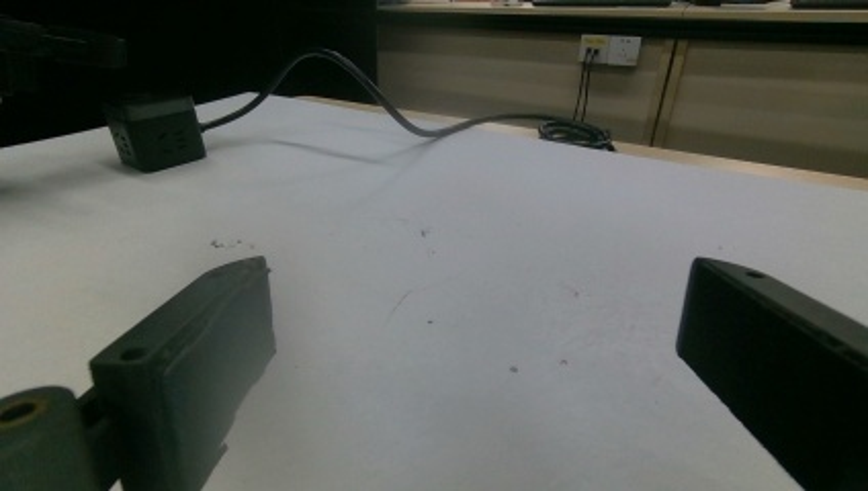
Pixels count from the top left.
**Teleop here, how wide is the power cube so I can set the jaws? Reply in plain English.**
The physical width of the power cube comes out to 7.3 centimeters.

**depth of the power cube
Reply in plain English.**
Judging by eye, the power cube is 37.6 centimeters from the camera.

